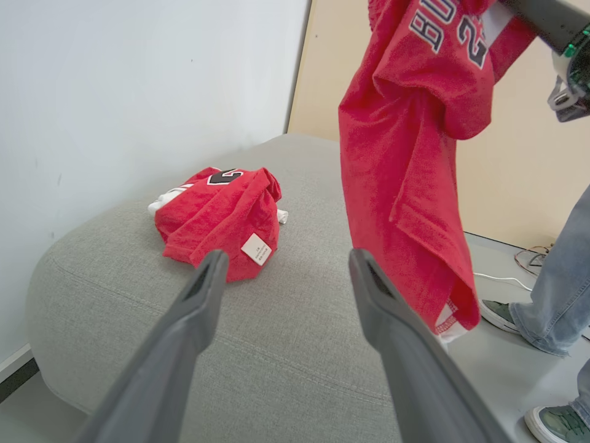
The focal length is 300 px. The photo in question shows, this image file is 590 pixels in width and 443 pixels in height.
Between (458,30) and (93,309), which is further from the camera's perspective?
(93,309)

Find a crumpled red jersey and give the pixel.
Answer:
[222, 211]

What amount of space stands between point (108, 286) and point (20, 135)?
27.7cm

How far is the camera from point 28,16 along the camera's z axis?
37.0 centimetres

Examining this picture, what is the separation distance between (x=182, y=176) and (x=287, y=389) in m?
0.673

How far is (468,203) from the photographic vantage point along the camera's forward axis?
143.2 cm

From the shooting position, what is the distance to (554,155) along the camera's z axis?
4.173ft

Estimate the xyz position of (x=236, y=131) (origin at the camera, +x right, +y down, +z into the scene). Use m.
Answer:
(-0.202, -0.308, 1.030)

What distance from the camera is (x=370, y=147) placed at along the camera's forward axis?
22.7cm

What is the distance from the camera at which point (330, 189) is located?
62.5 centimetres

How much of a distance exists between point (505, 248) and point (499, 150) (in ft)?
1.531

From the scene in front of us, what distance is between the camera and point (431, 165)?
0.681 ft

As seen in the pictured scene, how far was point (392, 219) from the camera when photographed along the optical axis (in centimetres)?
21.7

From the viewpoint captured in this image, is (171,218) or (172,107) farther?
(172,107)

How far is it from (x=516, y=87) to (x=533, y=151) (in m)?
0.279

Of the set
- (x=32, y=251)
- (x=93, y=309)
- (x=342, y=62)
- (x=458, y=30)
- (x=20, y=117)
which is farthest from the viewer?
(x=342, y=62)

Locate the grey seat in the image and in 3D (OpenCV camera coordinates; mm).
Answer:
(268, 351), at (-28, 134, 303)

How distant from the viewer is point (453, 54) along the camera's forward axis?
181mm

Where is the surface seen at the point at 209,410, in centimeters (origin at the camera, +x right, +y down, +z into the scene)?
(-9.0, 20.1, 30.3)
